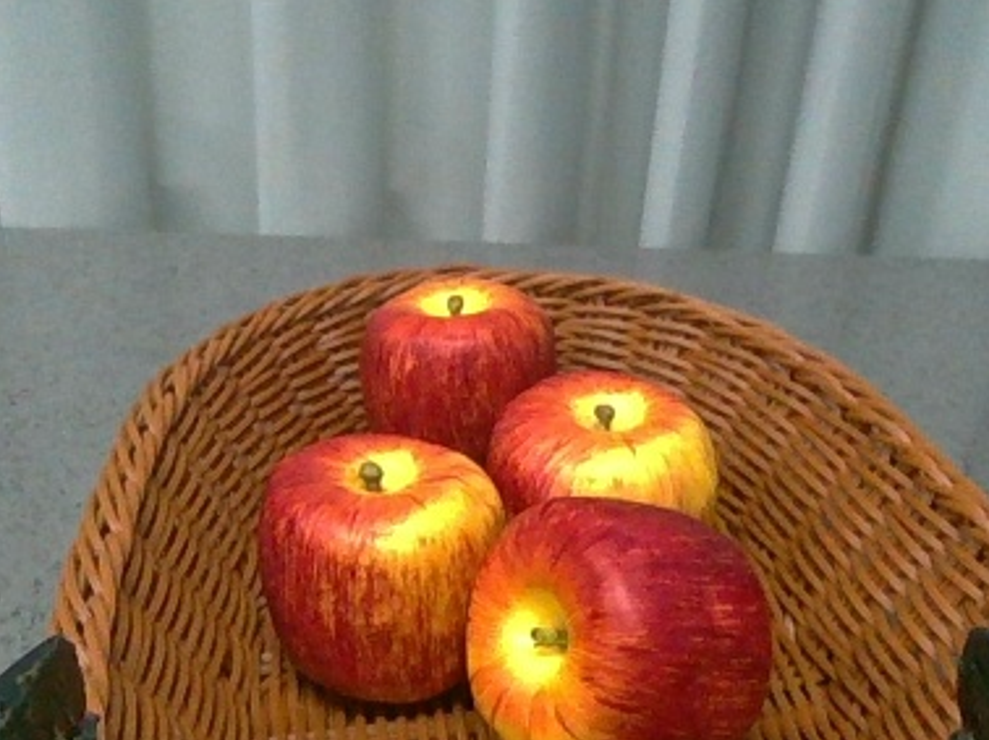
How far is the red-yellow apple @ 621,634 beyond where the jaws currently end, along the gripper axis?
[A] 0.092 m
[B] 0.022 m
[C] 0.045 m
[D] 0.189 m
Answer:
A
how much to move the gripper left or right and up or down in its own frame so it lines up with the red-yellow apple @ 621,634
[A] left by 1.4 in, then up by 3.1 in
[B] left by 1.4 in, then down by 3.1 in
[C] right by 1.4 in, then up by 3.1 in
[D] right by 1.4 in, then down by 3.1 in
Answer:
D
